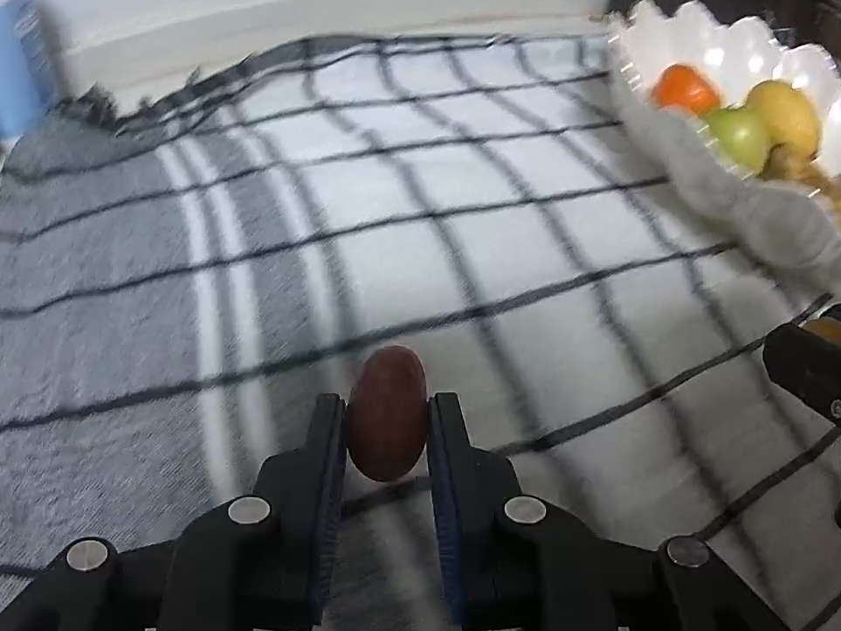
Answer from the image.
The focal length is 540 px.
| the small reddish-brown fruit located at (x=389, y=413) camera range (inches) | 4.5 |
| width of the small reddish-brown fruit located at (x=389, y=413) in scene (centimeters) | 1.8 |
